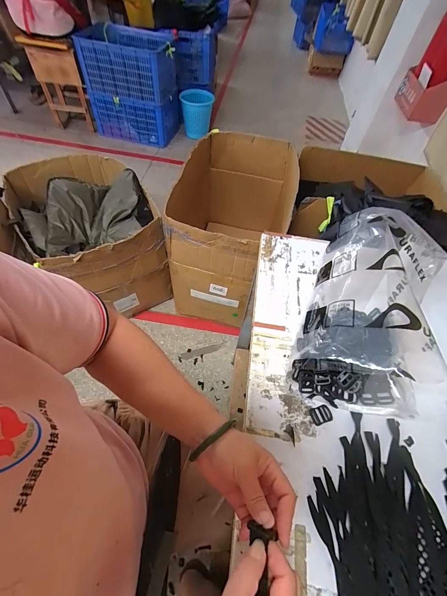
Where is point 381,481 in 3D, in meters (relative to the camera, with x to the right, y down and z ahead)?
(0.225, 0.261, 0.391)

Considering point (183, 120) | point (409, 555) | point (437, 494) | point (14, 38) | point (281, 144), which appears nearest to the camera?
point (409, 555)

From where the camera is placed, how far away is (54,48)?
1634mm

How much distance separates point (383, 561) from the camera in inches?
13.11

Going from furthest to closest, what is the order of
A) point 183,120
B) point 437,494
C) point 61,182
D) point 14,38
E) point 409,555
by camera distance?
point 183,120 → point 14,38 → point 61,182 → point 437,494 → point 409,555

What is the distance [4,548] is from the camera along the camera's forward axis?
0.171 m

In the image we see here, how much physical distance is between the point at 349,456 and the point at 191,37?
256.6cm

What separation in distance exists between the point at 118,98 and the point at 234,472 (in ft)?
7.558

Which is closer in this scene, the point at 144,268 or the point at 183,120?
the point at 144,268

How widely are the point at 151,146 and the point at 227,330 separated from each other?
5.500ft

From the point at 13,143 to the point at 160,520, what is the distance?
98.56 inches

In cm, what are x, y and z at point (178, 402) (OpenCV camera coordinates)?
(-5.6, 13.0, 34.3)

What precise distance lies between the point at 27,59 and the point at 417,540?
2849mm

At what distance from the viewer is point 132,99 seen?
1.884 m

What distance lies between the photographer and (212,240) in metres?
0.922

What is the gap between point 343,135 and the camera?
2.400 m

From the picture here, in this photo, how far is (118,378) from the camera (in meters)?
0.356

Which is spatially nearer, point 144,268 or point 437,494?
point 437,494

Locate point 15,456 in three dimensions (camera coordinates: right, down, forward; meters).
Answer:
(-0.137, 0.104, 0.181)

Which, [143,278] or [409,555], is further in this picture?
[143,278]

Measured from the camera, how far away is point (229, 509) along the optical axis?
1.401ft

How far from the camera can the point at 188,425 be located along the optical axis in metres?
0.336

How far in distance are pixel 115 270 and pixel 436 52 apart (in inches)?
68.67
